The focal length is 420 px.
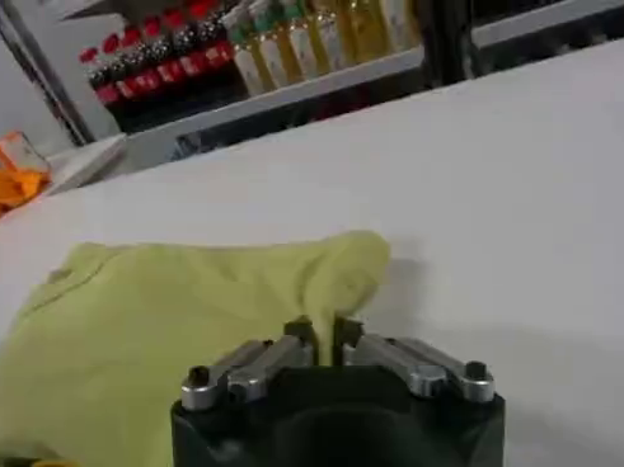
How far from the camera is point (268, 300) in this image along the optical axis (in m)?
0.25

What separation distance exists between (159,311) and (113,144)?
0.74m

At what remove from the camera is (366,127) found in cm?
46.1

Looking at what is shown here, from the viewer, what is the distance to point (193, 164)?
1.848ft

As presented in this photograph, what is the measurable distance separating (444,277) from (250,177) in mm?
275

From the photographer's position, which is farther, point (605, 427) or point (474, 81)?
point (474, 81)

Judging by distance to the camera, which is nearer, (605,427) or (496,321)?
(605,427)

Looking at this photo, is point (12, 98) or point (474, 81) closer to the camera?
point (474, 81)

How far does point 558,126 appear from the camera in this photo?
0.33m

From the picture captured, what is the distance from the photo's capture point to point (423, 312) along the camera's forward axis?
221 mm

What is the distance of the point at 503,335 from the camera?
194mm

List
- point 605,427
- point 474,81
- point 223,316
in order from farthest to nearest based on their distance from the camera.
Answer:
point 474,81 > point 223,316 > point 605,427

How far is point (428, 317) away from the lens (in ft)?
0.71

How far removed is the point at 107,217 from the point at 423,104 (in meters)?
0.39

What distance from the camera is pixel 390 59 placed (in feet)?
3.02

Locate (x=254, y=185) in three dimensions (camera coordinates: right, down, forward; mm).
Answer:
(-59, -49, 434)

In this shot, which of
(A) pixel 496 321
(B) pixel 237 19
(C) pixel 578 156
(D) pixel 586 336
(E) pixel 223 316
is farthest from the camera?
(B) pixel 237 19

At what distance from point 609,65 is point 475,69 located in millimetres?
533

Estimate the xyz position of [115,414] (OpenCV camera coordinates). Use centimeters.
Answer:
(-10.5, 9.6, 22.1)

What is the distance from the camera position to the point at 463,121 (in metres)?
0.39

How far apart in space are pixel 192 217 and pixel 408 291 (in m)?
0.26

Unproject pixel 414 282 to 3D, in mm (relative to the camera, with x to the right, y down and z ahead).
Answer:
(59, 28, 242)

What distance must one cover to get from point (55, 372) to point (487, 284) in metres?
0.26
